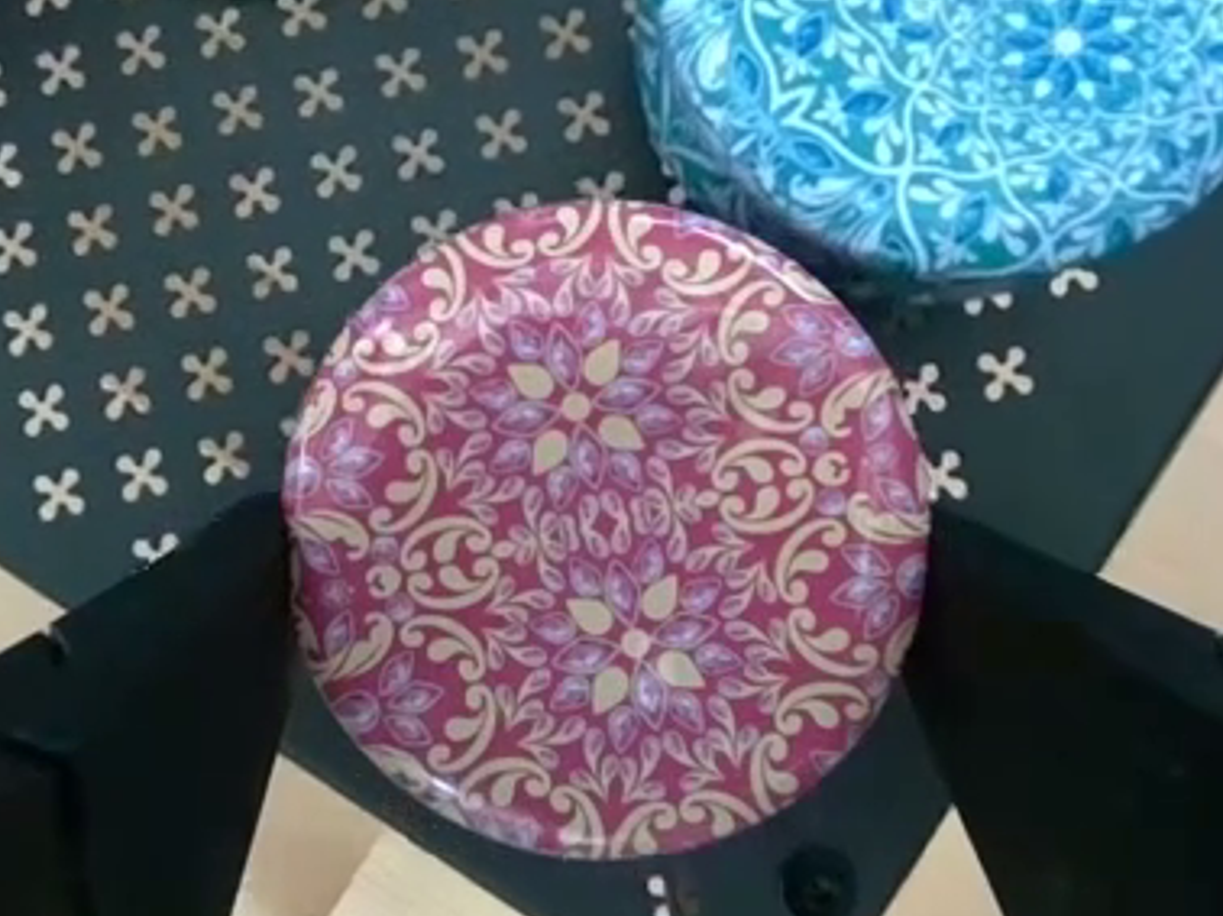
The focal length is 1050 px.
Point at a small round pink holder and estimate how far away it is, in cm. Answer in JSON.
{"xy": [609, 490], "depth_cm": 9.8}
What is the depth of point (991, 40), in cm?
9.9
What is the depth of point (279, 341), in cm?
14.1
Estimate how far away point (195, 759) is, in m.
0.08
